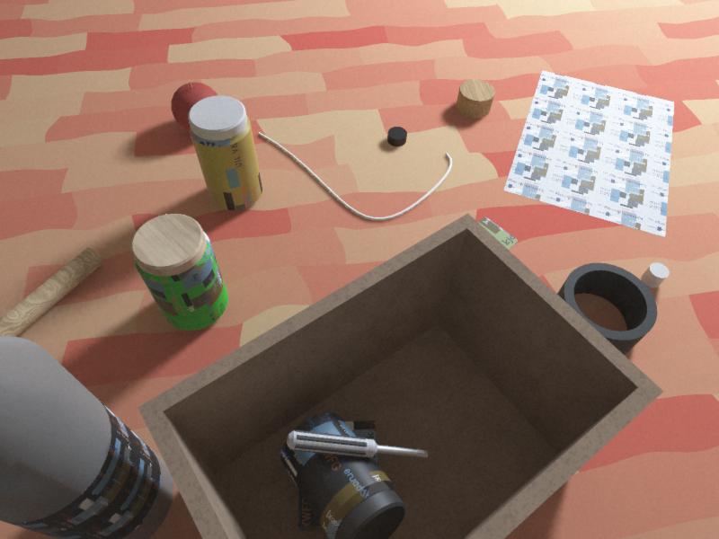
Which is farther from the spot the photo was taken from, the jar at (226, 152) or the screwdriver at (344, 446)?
jar
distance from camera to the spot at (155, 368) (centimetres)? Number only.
54.1
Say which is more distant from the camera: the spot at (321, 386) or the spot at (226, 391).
spot at (321, 386)
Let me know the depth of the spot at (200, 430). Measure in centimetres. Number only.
39.8
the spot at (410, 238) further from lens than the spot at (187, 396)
yes
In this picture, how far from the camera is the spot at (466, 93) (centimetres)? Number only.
76.9
